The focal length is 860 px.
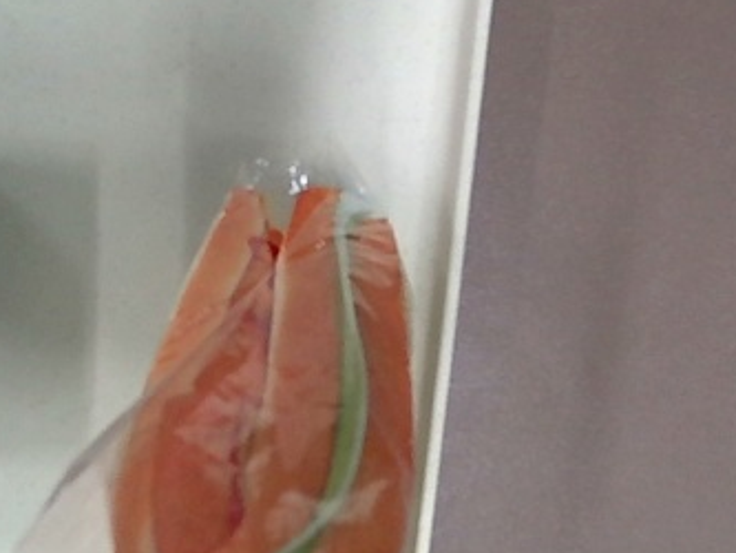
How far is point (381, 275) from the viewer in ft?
0.46

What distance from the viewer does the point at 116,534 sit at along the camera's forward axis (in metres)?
0.12

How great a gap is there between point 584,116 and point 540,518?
10.6 centimetres

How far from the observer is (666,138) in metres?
0.22

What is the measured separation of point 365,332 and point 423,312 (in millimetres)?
87

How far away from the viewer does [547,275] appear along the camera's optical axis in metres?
0.22

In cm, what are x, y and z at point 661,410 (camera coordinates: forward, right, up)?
(23.0, 7.8, -3.5)

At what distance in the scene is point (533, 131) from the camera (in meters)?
0.22

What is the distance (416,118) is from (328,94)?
2.3 cm

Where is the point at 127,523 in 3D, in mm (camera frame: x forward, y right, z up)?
(116, -33, -34)

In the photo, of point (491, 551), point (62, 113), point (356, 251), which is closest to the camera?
point (356, 251)

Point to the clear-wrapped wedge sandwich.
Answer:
(268,439)

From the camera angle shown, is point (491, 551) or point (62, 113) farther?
point (491, 551)

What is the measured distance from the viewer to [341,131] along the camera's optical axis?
0.21 metres

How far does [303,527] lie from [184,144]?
0.408 ft

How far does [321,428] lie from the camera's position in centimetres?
11.9

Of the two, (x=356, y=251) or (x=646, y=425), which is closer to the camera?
(x=356, y=251)

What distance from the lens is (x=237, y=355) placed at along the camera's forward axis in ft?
0.42
